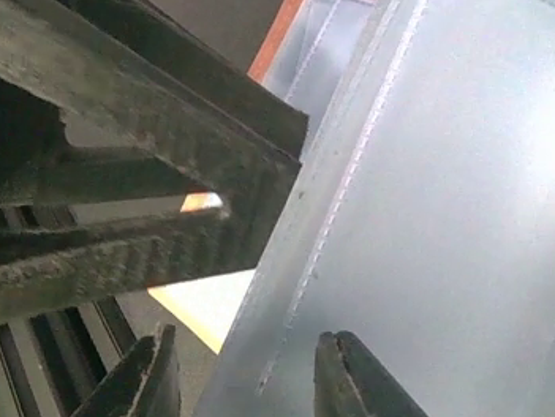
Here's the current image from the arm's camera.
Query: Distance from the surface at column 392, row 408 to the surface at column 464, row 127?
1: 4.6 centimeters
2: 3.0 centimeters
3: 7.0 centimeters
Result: 1
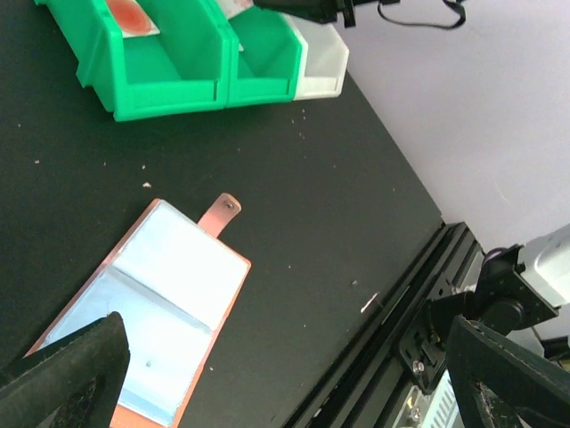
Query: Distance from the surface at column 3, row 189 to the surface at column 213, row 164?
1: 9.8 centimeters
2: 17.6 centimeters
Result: 2
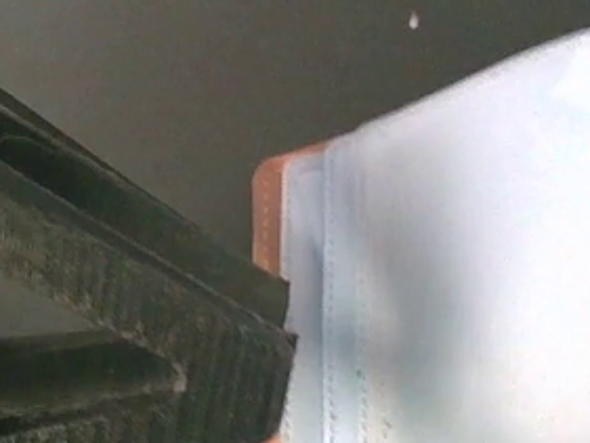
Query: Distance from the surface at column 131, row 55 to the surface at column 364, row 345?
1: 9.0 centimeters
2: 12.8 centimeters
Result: 2
